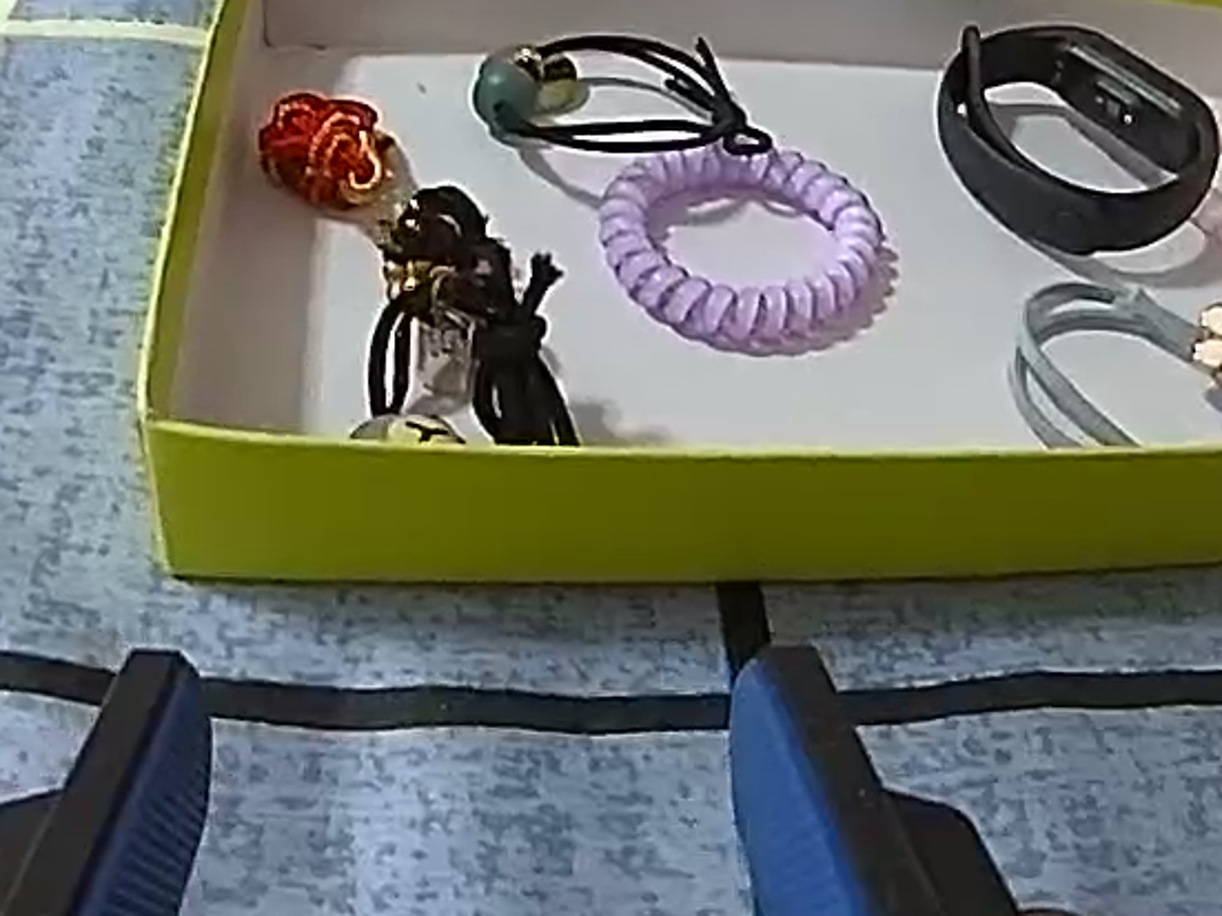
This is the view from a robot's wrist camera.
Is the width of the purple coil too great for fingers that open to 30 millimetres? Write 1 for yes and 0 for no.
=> 1
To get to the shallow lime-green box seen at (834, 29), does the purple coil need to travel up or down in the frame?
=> up
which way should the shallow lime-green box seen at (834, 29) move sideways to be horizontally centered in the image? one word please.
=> left
